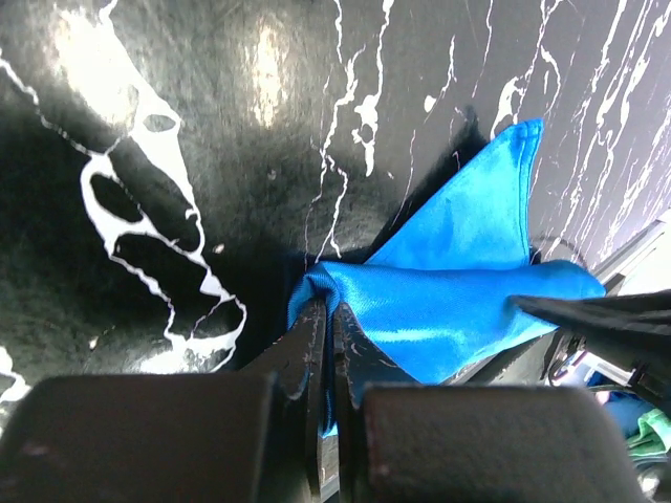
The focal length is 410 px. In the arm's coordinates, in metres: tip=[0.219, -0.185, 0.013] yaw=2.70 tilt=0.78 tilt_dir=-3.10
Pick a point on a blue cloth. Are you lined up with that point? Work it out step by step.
Blue cloth: pixel (427, 298)
Where the gripper would land if lowered straight down: (331, 308)
Gap right in the picture ≈ 0.047 m
Gap up in the picture ≈ -0.012 m, ignoring height (the point only appears above the landing spot because of the viewpoint)
Picture right, in the arm's axes = (cos(yaw), sin(yaw)) = (cos(2.70), sin(2.70)) = (-0.904, 0.427)
Picture up, in the arm's axes = (-sin(yaw), cos(yaw)) = (-0.427, -0.904)
Move = gap right × picture right + gap up × picture up = 0.047 × (-0.904, 0.427) + (-0.012) × (-0.427, -0.904) = (-0.037, 0.031) m
New position = tip + move = (0.219, -0.185) + (-0.037, 0.031) = (0.182, -0.154) m
Distance to move = √((-0.037)² + 0.031²) = 0.048 m
Lined up (within 0.02 m)? 0.048 ≥ 0.02, so no
